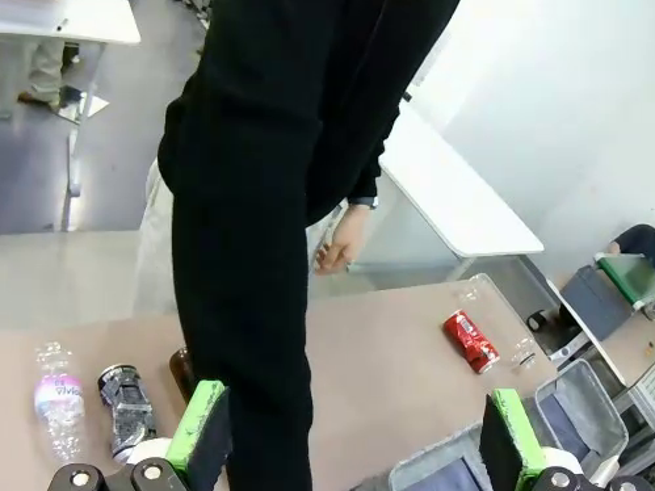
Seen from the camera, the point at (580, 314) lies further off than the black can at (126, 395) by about 1.3 m.
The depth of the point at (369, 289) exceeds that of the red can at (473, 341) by 1.6 m.
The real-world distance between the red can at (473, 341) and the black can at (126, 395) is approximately 0.6 m.
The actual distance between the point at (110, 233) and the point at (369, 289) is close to 1.3 m.
